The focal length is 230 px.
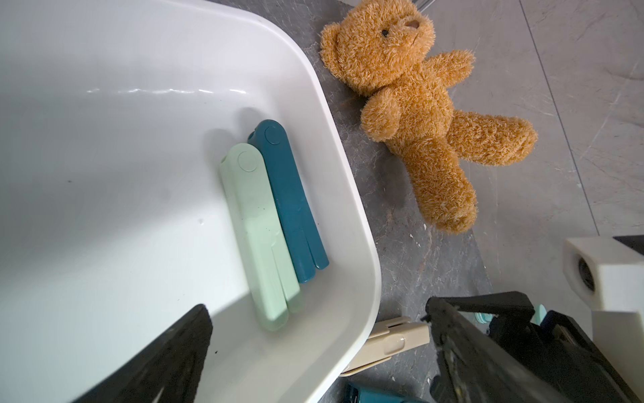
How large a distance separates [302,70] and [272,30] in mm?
35

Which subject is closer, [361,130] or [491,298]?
[491,298]

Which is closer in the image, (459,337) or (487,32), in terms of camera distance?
(459,337)

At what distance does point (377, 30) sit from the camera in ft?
0.888

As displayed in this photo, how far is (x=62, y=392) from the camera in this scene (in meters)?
0.121

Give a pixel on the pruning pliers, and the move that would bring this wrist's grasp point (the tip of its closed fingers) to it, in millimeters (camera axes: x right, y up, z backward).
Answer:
[257,227], offset (-50, 26, -81)

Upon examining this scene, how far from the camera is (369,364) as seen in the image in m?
0.217

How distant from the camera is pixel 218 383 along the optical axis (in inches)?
6.19

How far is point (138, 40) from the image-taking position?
0.154m

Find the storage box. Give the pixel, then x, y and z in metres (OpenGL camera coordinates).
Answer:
(343, 195), at (0.018, -0.002, -0.186)

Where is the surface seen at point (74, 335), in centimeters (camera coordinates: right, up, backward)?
(-14.0, -7.6, -12.8)

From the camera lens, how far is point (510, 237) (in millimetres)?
511

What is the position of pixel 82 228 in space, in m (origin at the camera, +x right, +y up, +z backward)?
(-0.145, -0.020, -0.136)

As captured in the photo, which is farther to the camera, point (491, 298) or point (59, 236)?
point (491, 298)

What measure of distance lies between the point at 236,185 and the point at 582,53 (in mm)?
583

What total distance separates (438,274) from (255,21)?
0.406 metres

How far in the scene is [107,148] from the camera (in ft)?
0.492

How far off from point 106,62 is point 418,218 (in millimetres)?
397

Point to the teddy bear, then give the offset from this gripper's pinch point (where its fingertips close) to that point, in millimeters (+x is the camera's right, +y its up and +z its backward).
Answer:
(411, 104), offset (117, 159, -200)

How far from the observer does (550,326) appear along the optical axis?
168 mm
